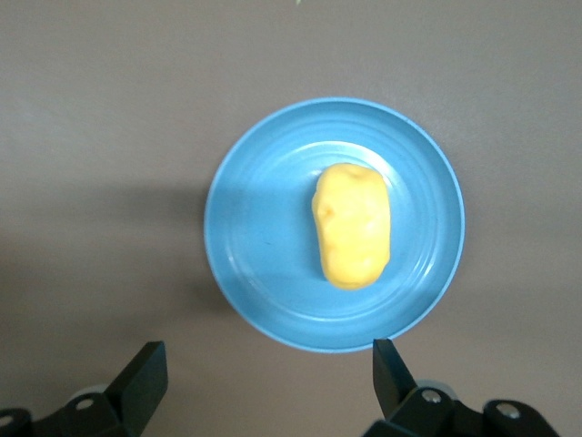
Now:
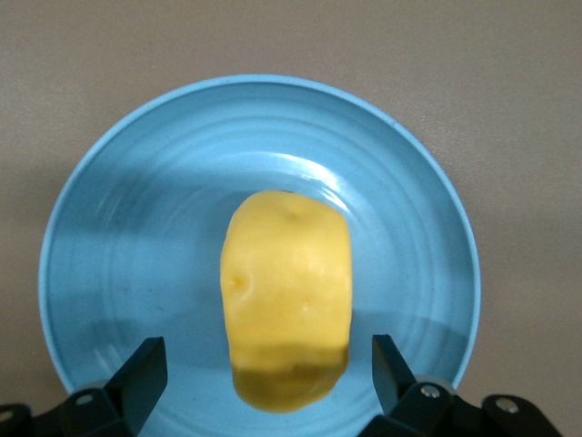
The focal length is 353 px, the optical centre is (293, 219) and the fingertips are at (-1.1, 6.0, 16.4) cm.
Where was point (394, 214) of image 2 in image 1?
[410, 174]
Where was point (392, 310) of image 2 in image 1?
[412, 235]
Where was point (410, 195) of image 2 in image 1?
[419, 162]
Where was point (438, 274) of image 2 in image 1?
[439, 210]
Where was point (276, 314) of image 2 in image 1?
[352, 227]
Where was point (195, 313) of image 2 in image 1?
[290, 245]
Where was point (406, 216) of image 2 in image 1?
[418, 175]
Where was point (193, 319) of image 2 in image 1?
[290, 247]
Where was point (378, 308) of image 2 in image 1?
[404, 234]
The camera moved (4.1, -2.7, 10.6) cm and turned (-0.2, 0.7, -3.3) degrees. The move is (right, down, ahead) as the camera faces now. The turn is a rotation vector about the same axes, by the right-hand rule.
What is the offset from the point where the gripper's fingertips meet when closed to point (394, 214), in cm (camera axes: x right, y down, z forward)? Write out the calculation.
Same point in image 1: (410, 174)
Lens distortion: small
With the camera's turn undone = (410, 174) rotated by (0.2, -0.7, 3.3) degrees = (408, 180)
Parallax in y = 180 − 214 = -34 px
Pixels from centre = 180 − 219 = -39 px
Depth = (focal length × move down − pixels from centre × move ahead) ÷ parallax = (353 × (-2.7) − (-39) × 10.6) ÷ (-34) = (-953.1 − (-413.4)) ÷ (-34) = -539.7 ÷ (-34) = 15.9 cm
Right of the camera = (x − centre x) × depth ÷ focal length = (394 − 293) × 15.9 ÷ 353 = 4.5 cm
Down from the camera = (y − centre y) × depth ÷ focal length = (214 − 219) × 15.9 ÷ 353 = -0.2 cm
From the fingertips = (right, down, depth) − fingertips = (4.5, -0.2, 15.9) − (-1.1, 6.0, 16.4) = (5.6, -6.2, -0.5) cm
Would closing now pinch that exact spot? no
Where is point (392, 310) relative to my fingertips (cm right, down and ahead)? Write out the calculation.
Same point in image 1: (412, 235)
Lens distortion: small
With the camera's turn undone = (412, 235) rotated by (0.2, -0.7, 3.3) degrees = (406, 240)
Parallax in y = 240 − 310 = -70 px
Pixels from centre = 240 − 219 = 21 px
Depth = (focal length × move down − pixels from centre × move ahead) ÷ parallax = (353 × (-2.7) − 21 × 10.6) ÷ (-70) = (-953.1 − 222.6) ÷ (-70) = -1175.7 ÷ (-70) = 16.8 cm
Right of the camera = (x − centre x) × depth ÷ focal length = (392 − 293) × 16.8 ÷ 353 = 4.7 cm
Down from the camera = (y − centre y) × depth ÷ focal length = (310 − 219) × 16.8 ÷ 353 = 4.3 cm
From the fingertips = (right, down, depth) − fingertips = (4.7, 4.3, 16.8) − (-1.1, 6.0, 16.4) = (5.8, -1.7, 0.4) cm
Would closing now pinch that exact spot? no
